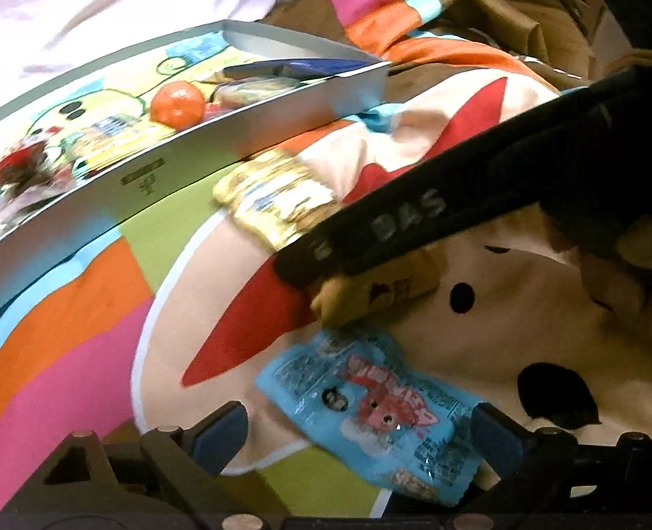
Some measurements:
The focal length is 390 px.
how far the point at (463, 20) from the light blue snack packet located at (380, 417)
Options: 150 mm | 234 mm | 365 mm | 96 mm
365 mm
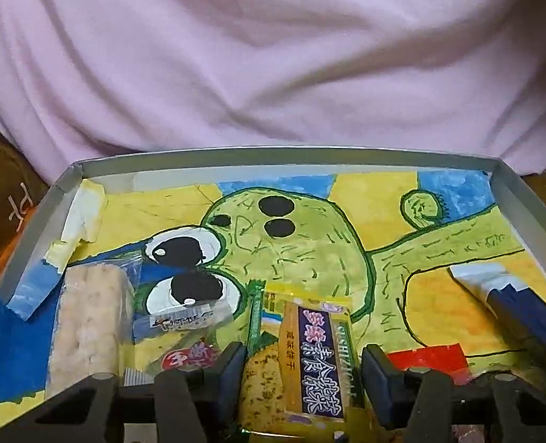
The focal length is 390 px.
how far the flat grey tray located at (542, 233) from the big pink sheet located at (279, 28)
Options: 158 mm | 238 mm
238 mm
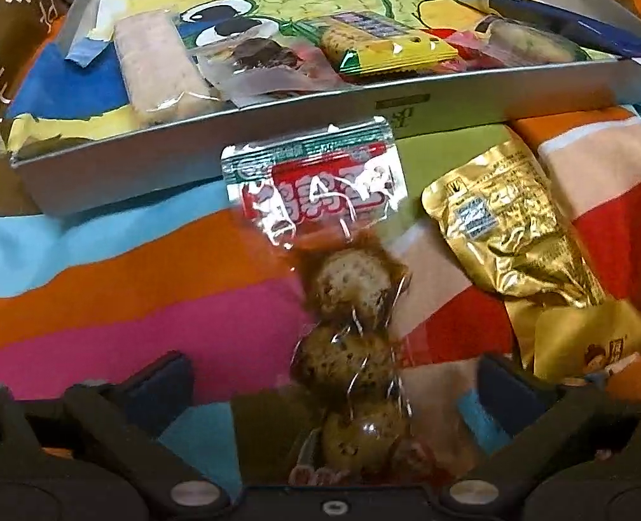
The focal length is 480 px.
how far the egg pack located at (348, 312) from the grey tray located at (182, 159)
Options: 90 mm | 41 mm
90 mm
